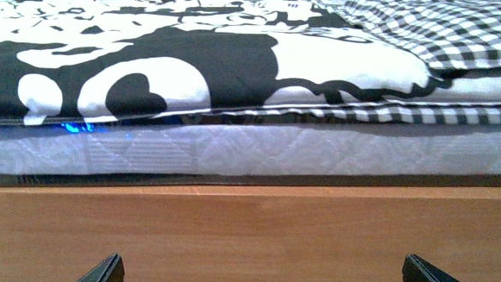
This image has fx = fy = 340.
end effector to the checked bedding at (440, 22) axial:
36.2 centimetres.
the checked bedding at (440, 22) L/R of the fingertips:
Right.
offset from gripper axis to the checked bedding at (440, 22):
Right by 23.0 centimetres, then up by 4.1 centimetres.
